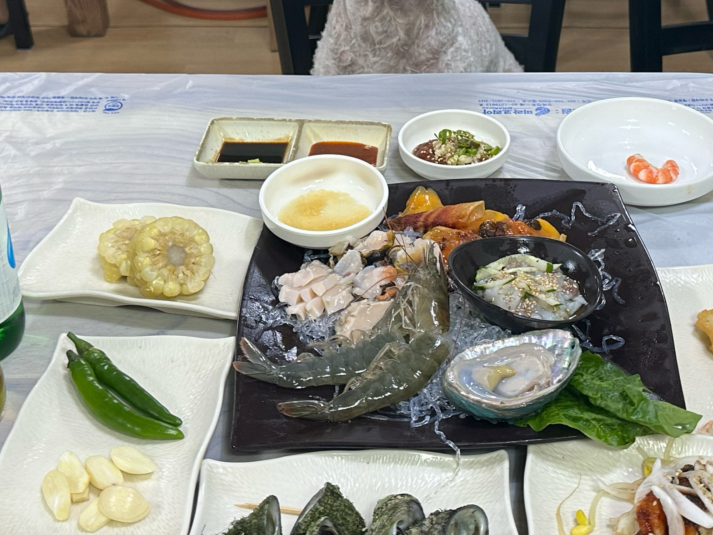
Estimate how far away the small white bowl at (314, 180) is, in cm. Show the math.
Endpoints: (259, 201), (387, 201)
Actual size ≈ 15.8 cm
Size in the image = 387 − 259 = 128 px
Focal length ≈ 930 px
Depth = focal length × actual size ÷ size in the image = 930 × 15.8 ÷ 128 = 114.8 cm
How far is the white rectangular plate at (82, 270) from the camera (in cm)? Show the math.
Endpoints: (35, 246), (247, 267)
Actual size ≈ 23.8 cm
Size in the image = √((247 − 35)² + (267 − 246)²) = 213 px
Depth = focal length × actual size ÷ size in the image = 930 × 23.8 ÷ 213 = 103.9 cm
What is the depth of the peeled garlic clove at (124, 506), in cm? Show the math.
Endpoints: (98, 504), (149, 504)
Actual size ≈ 4.2 cm
Size in the image = 149 − 98 = 51 px
Depth = focal length × actual size ÷ size in the image = 930 × 4.2 ÷ 51 = 76.6 cm
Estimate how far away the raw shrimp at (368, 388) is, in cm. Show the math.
Endpoints: (292, 417), (447, 333)
Actual size ≈ 16.0 cm
Size in the image = √((447 − 292)² + (417 − 333)²) = 176 px
Depth = focal length × actual size ÷ size in the image = 930 × 16.0 ÷ 176 = 84.5 cm
